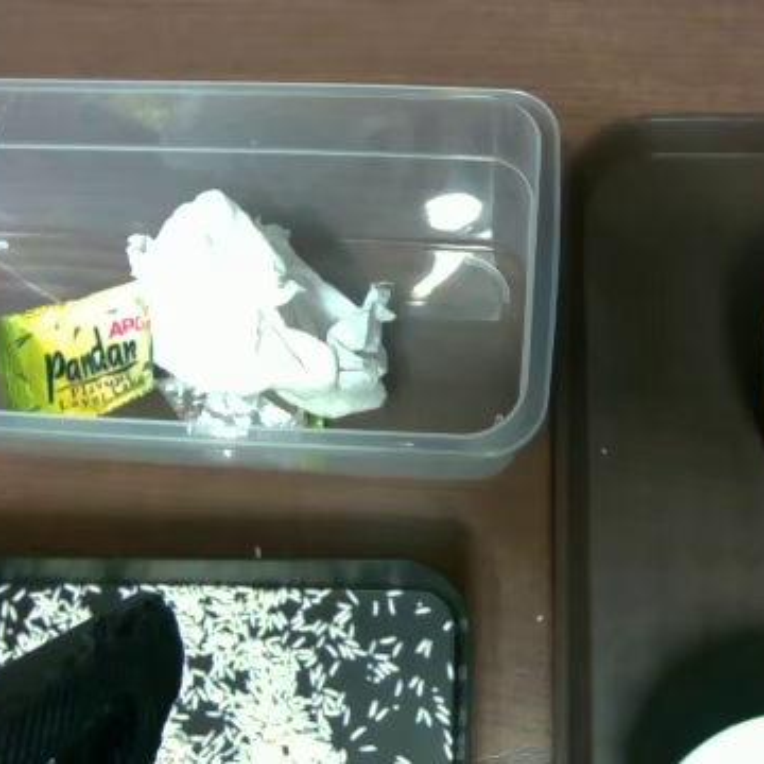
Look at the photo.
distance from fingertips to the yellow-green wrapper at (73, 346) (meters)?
~0.286 meters.
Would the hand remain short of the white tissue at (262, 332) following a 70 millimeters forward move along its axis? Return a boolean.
True
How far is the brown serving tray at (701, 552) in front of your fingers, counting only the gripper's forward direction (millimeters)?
~151 millimeters.
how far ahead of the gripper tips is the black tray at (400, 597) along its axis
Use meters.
~0.143 meters.
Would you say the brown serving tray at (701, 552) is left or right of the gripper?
Right.
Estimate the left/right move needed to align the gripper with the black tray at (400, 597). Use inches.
Left: 1.4 inches.
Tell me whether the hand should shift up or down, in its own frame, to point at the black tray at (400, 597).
Down.
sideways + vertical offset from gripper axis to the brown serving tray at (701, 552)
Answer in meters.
Right: 0.088 meters / down: 0.113 meters.
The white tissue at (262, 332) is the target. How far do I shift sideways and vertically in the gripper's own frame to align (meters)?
Left: 0.082 meters / down: 0.022 meters.
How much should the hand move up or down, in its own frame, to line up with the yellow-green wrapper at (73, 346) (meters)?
Down: 0.049 meters.
